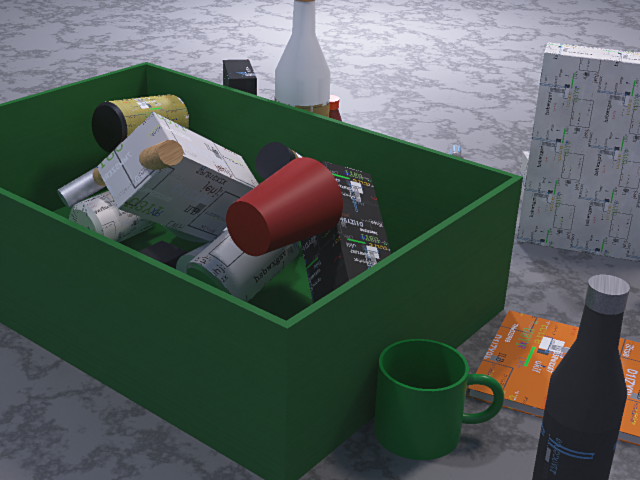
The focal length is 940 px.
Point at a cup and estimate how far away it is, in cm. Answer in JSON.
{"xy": [286, 208], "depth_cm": 92.0}
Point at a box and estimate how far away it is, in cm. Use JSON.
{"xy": [178, 187], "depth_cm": 99.1}
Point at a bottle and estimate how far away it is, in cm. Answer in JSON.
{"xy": [586, 392], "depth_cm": 72.0}
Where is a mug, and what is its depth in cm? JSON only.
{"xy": [426, 411], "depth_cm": 84.3}
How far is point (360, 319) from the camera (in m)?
0.838
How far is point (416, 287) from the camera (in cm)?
90.7
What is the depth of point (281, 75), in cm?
126.1
